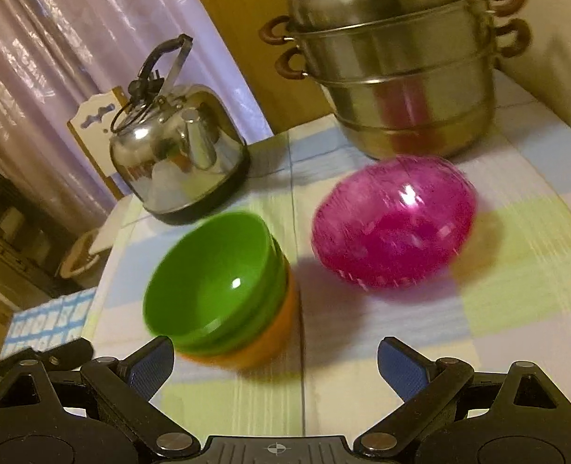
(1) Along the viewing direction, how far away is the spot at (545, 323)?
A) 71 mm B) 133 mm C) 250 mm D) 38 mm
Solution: C) 250 mm
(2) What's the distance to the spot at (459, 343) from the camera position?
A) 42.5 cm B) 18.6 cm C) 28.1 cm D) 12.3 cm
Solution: C) 28.1 cm
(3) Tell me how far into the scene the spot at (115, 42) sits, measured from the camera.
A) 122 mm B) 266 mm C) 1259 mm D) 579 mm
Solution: C) 1259 mm
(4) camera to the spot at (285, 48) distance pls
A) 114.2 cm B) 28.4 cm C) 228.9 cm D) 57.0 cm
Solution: D) 57.0 cm
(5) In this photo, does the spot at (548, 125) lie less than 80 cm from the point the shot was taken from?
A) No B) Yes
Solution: B) Yes
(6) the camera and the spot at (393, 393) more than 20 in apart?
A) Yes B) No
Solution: B) No
